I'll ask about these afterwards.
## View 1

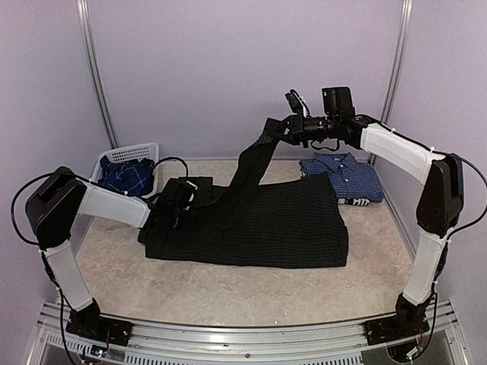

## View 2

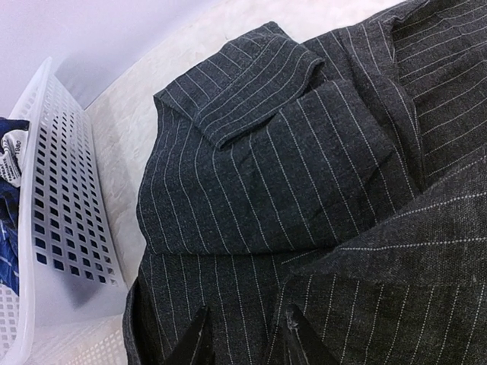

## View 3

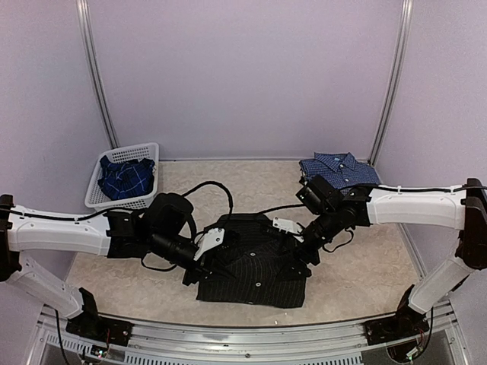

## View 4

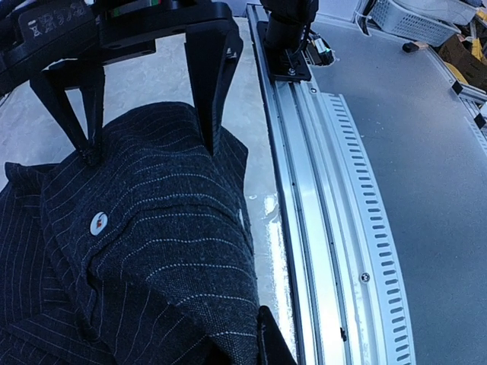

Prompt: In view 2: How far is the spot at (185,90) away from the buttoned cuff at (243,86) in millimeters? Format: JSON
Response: {"answer_mm": 63}

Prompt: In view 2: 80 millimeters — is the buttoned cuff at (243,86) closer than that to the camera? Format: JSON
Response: {"answer": false}

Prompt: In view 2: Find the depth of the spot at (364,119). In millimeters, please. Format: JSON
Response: {"answer_mm": 123}

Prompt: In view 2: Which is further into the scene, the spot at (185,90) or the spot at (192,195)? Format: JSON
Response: {"answer": "spot at (185,90)"}

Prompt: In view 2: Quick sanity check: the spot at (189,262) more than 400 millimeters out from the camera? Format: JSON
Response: {"answer": false}

